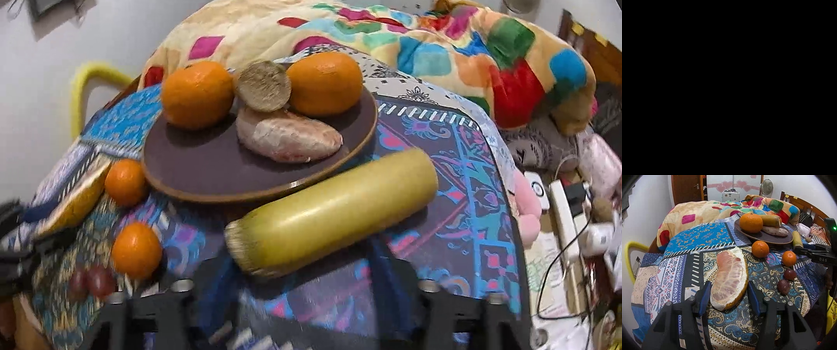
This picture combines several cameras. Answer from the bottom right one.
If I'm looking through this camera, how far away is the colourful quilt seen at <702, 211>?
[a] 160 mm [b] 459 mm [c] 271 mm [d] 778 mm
b
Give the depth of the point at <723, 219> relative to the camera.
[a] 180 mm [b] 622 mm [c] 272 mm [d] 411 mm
d
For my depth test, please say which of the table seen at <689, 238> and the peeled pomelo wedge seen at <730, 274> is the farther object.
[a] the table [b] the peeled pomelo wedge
a
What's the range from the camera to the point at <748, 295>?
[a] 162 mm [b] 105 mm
b
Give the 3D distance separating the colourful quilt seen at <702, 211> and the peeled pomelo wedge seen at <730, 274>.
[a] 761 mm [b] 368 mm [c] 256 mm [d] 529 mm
d
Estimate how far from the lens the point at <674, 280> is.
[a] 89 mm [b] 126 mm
b
